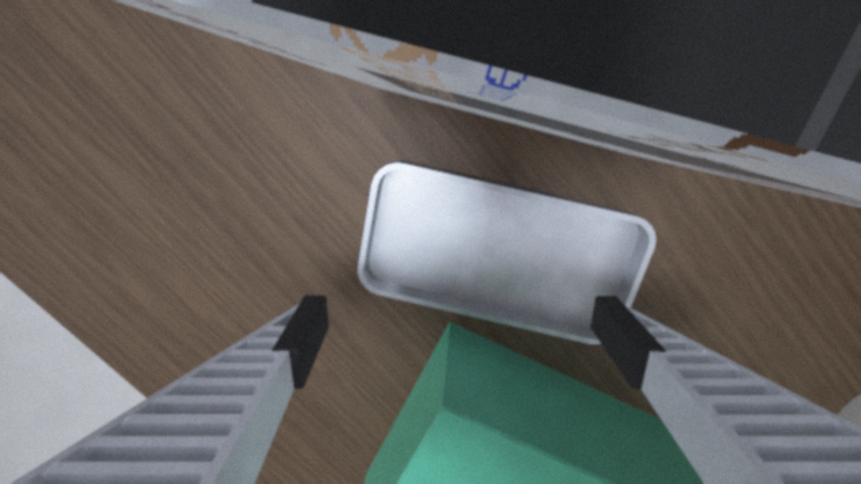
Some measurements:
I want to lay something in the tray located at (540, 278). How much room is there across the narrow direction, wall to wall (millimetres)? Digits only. 47
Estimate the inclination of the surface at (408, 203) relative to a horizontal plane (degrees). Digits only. 0
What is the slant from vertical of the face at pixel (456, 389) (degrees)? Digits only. 0
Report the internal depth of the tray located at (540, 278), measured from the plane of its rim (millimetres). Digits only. 9
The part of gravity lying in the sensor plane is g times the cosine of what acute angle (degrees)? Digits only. 72
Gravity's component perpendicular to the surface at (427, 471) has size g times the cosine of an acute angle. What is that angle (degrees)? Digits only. 0
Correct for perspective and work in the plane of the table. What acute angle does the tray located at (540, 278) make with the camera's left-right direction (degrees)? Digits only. 12
